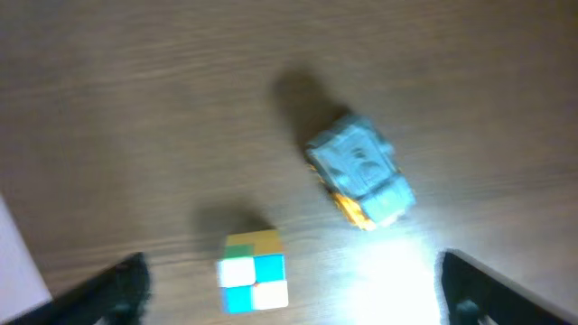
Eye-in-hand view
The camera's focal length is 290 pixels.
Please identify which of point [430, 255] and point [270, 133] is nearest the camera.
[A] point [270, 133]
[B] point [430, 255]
A
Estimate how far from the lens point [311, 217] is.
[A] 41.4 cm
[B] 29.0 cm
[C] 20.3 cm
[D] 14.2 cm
B
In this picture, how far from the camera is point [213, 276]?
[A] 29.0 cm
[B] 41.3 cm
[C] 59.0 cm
A
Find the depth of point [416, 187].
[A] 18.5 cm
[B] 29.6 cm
B
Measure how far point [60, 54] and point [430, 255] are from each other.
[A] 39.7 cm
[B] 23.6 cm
A
